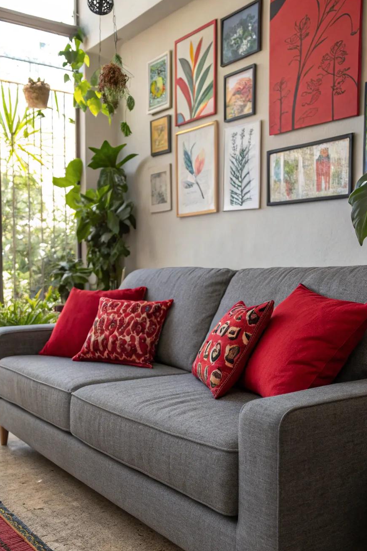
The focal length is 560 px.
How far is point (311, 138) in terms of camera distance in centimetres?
273

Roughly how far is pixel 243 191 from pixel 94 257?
4.81 ft

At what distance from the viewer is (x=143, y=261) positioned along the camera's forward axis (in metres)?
4.12

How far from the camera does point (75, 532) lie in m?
1.94

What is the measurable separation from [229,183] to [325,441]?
6.92ft

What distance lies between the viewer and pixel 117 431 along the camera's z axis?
6.16 feet

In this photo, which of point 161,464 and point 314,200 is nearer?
point 161,464

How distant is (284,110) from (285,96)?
7cm

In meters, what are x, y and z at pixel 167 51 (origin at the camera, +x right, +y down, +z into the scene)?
(-0.11, -1.48, 3.76)

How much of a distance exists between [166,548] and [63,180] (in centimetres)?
306

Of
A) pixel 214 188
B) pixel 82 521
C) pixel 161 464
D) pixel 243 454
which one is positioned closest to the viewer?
pixel 243 454

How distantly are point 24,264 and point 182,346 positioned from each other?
216 centimetres

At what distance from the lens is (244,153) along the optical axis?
123 inches

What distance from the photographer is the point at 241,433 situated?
140cm

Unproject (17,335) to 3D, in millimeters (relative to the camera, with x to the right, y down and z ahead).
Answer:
(-881, 316, 2972)

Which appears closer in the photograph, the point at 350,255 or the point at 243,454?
the point at 243,454

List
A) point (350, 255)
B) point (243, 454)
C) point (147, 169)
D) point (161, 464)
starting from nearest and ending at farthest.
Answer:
1. point (243, 454)
2. point (161, 464)
3. point (350, 255)
4. point (147, 169)

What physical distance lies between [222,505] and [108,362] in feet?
4.39

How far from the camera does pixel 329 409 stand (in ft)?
4.49

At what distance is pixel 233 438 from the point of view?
148 centimetres

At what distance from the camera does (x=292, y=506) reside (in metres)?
1.31

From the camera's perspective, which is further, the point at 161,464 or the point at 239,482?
the point at 161,464

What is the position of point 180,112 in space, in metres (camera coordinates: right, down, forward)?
(-0.02, -1.05, 3.64)
